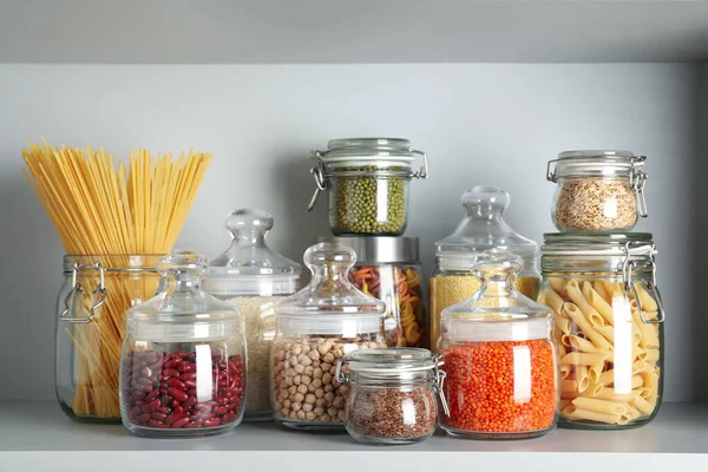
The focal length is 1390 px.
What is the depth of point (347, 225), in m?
1.427
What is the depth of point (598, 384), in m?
1.318
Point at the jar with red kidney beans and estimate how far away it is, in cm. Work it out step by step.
Location: (183, 358)
Edges: (181, 436), (188, 251)
Span in pixels = √((188 - 181)² + (436 - 251)²) = 185 px
True span ≈ 16.9 cm
Distance from the camera = focal length · true span / span in pixels = 1390 · 16.9 / 185 = 127.0 cm
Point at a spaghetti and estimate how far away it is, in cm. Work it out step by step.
Location: (112, 236)
Edges: (96, 415), (112, 156)
Span in pixels = √((112 - 96)² + (415 - 156)²) = 259 px
True span ≈ 25.5 cm
Distance from the camera = focal length · true span / span in pixels = 1390 · 25.5 / 259 = 136.9 cm
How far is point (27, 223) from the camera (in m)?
1.554
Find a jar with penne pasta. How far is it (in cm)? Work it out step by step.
Location: (604, 327)
Edges: (595, 235), (616, 428)
Span in pixels = √((616 - 595)² + (428 - 235)²) = 194 px
True span ≈ 18.6 cm
Distance from the camera = focal length · true span / span in pixels = 1390 · 18.6 / 194 = 133.3 cm
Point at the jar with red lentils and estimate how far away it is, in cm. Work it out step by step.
Location: (499, 359)
Edges: (495, 250), (502, 437)
Span in pixels = √((502 - 495)² + (437 - 250)²) = 187 px
True span ≈ 17.0 cm
Distance from the camera = focal length · true span / span in pixels = 1390 · 17.0 / 187 = 126.4 cm
